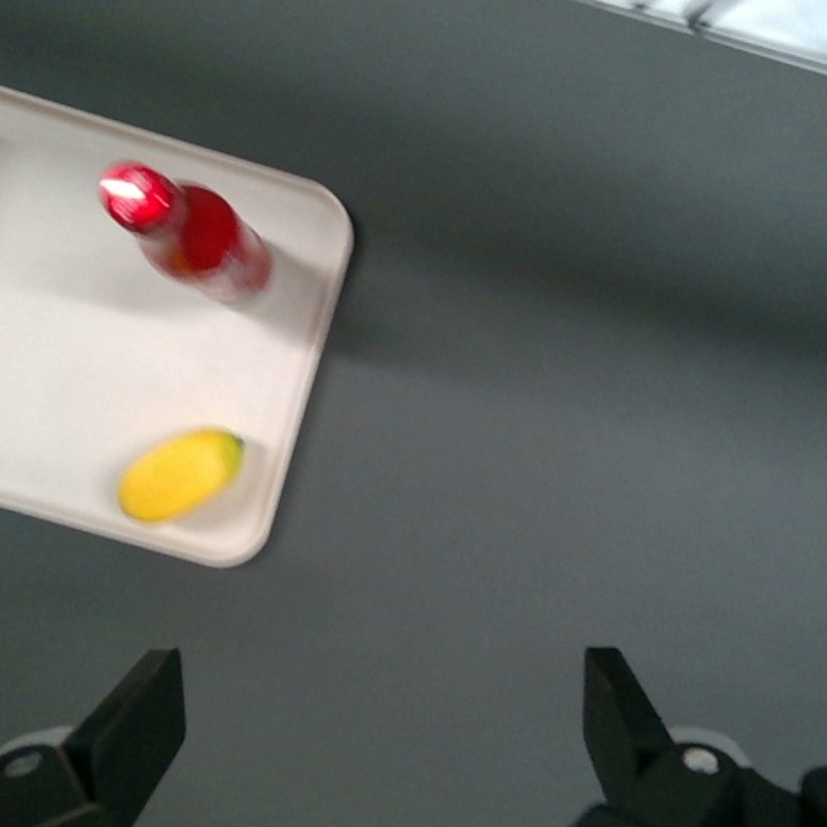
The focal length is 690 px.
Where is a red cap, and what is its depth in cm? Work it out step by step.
Pixel: (137, 193)
Opposite edges: (103, 174), (169, 218)
Span in the image = √((169 - 103)² + (218 - 174)²) = 79 px
Physical span ≈ 3.3 cm
Distance from the camera = focal length × physical span / span in the image = 690 × 3.3 / 79 = 28.8 cm
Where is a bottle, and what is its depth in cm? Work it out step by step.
Pixel: (192, 234)
Opposite edges: (161, 271), (208, 188)
Span in the image = √((208 - 161)² + (271 - 188)²) = 95 px
Physical span ≈ 4.8 cm
Distance from the camera = focal length × physical span / span in the image = 690 × 4.8 / 95 = 34.9 cm
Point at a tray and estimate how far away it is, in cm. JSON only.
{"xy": [23, 355], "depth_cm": 46.5}
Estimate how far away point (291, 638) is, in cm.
48.5
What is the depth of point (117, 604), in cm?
47.7
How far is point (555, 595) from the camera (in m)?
0.494
